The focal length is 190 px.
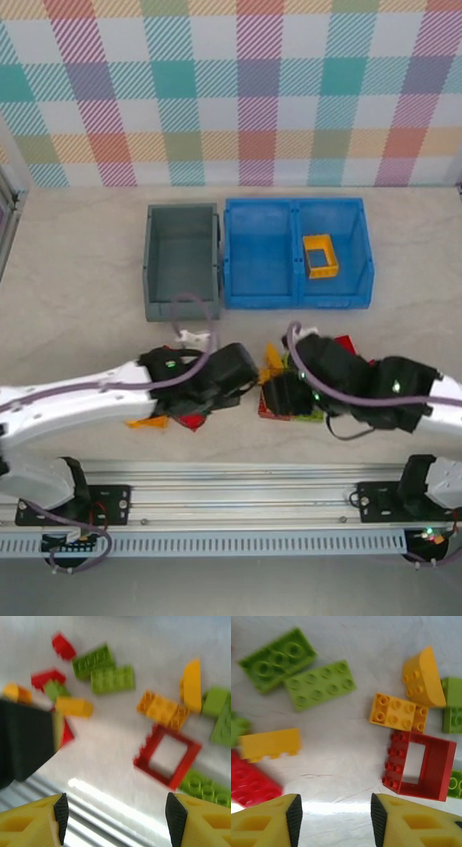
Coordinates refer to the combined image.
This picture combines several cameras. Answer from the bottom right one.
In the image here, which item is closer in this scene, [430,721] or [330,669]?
[330,669]

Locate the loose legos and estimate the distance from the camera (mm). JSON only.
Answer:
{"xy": [320, 685], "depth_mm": 177}

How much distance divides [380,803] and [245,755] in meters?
0.12

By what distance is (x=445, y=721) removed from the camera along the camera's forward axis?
23.0 cm

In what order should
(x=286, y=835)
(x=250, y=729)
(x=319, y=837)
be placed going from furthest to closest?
1. (x=319, y=837)
2. (x=250, y=729)
3. (x=286, y=835)

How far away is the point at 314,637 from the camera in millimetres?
194

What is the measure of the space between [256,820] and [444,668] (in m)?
0.26

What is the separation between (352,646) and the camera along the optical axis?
20.5 cm

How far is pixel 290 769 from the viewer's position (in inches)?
7.42

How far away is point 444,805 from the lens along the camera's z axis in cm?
24.1

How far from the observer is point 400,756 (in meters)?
0.19

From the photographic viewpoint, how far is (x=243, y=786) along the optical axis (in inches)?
6.27

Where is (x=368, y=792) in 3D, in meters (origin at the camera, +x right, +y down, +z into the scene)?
(0.025, 0.068, 0.213)

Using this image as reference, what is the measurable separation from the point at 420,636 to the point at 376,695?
0.10 metres

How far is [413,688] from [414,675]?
14 millimetres

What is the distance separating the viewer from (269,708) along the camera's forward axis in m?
0.18

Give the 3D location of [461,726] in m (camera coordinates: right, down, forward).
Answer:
(0.136, -0.007, 0.231)

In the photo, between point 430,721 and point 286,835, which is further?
point 430,721
